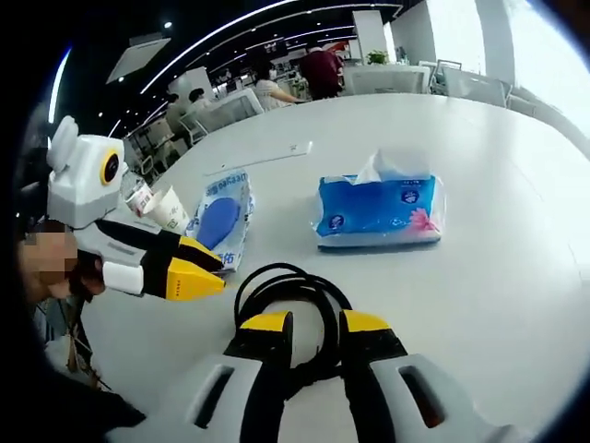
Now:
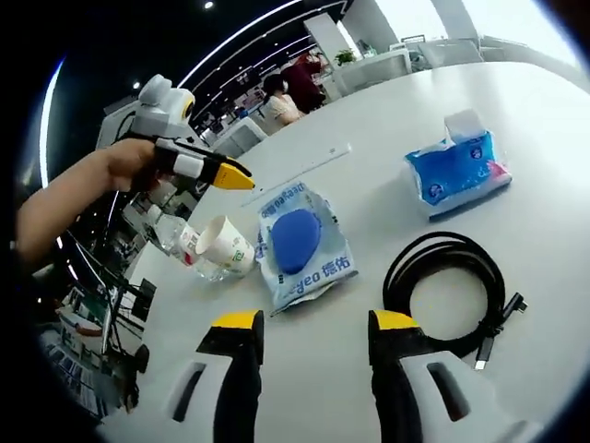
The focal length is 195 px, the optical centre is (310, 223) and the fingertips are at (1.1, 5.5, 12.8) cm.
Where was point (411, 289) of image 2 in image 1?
[263, 308]
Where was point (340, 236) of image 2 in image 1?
[240, 234]
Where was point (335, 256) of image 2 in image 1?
[229, 249]
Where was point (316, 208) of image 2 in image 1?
[243, 201]
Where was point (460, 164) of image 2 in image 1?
[381, 203]
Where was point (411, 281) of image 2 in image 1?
[265, 302]
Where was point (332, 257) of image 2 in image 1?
[227, 249]
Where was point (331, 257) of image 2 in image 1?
[227, 249]
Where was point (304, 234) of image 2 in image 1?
[221, 223]
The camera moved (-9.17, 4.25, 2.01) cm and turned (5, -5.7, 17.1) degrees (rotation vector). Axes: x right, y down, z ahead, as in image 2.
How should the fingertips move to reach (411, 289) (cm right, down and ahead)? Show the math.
Same point in image 1: (263, 308)
Lens distortion: too large to triangulate
Depth ≈ 16.0 cm
Right of the camera ≈ 9.6 cm
Down from the camera ≈ 6.2 cm
Offset = (right, down, depth) - fingertips = (9.6, 6.2, 16.0) - (1.1, 5.5, 12.8) = (8.5, 0.7, 3.2) cm
Between the fingers? no
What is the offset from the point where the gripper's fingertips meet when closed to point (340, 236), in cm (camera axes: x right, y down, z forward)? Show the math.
Same point in image 1: (240, 234)
Lens distortion: small
Without the rotation = (240, 234) rotated by (-5, 5.7, -17.1) degrees = (269, 267)
Disparity in x = 269 - 340 = -71 px
Pixels from centre = 269 - 310 = -41 px
Depth = (focal length * move right - pixels from centre * move ahead) / disparity = (195 * (-9.17) - (-41) * 2.01) / (-71) = (-1788.15 - (-82.41)) / (-71) = -1705.74 / (-71) = 24.0 cm
Right of the camera = (x - centre x) * depth / focal length = (340 - 310) * 24.0 / 195 = 3.7 cm
Down from the camera = (y - centre y) * depth / focal length = (236 - 223) * 24.0 / 195 = 1.6 cm
Offset = (right, down, depth) - fingertips = (3.7, 1.6, 24.0) - (1.1, 5.5, 12.8) = (2.6, -3.9, 11.2) cm
Between the fingers? no
